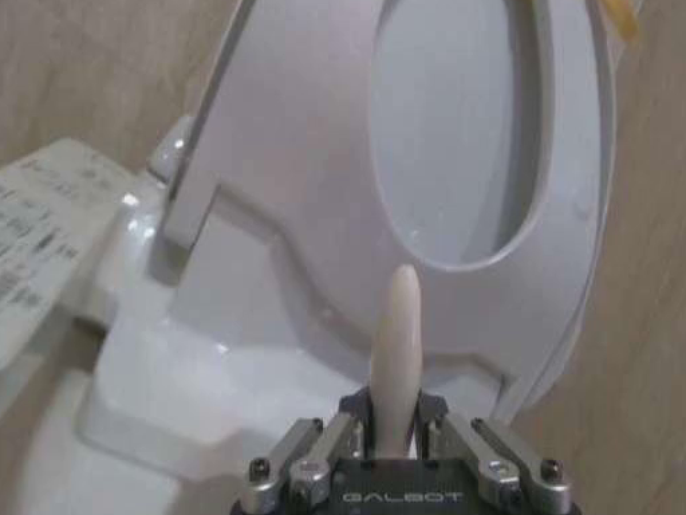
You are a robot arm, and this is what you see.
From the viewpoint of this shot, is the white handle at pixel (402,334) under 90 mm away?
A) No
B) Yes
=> A
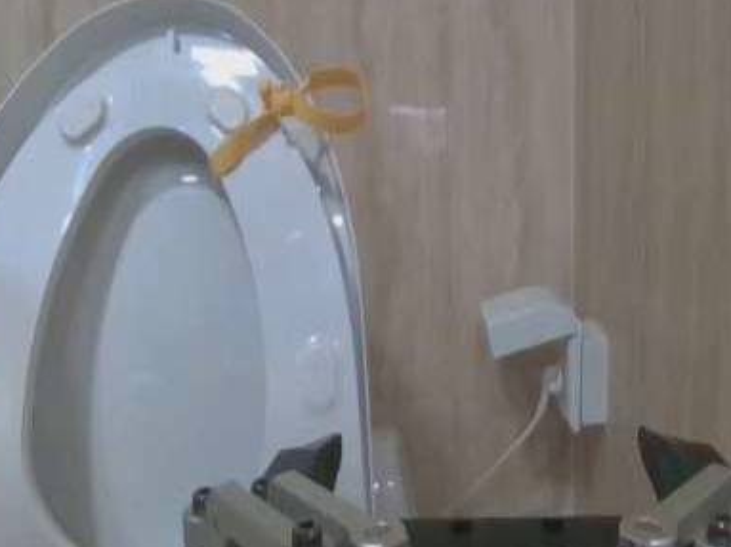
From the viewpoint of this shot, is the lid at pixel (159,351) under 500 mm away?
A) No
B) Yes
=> A
